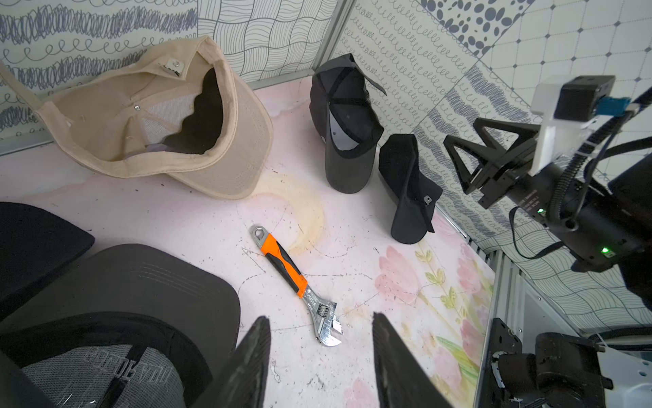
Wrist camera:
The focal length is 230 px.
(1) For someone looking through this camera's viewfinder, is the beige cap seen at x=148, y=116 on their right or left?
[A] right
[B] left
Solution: B
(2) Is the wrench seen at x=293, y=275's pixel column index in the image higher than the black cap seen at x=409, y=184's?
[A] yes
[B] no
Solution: B
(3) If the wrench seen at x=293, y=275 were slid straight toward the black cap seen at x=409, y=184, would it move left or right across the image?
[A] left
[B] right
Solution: B
